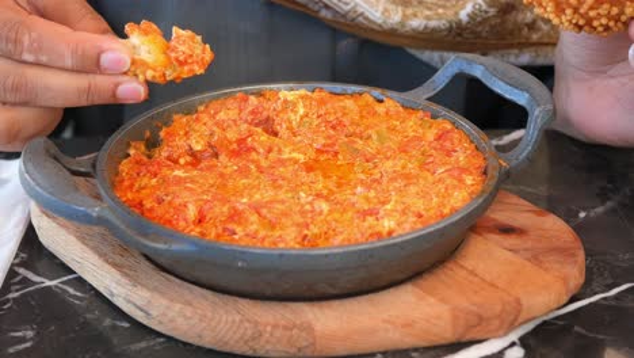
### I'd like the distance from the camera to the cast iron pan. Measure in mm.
Roughly 489 millimeters from the viewpoint.

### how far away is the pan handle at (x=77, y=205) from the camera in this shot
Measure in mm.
512 millimeters or so.

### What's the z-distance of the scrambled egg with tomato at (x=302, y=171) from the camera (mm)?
Depth: 569 millimeters.

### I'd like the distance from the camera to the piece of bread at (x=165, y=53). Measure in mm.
It's 582 millimeters away.

